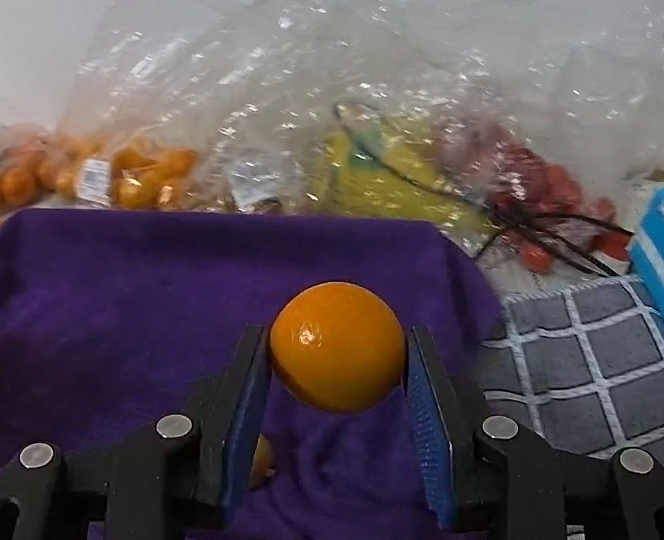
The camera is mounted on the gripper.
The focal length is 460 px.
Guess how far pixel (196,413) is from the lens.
0.086 meters
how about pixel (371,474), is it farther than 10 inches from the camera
no
